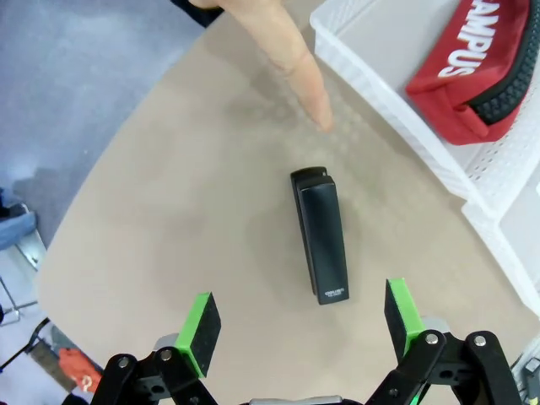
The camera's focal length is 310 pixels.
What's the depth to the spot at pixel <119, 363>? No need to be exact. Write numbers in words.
nine centimetres
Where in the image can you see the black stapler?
<321, 237>
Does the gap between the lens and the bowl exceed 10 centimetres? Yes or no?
not in this picture
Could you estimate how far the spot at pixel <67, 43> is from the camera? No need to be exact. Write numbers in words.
one hundred seven centimetres
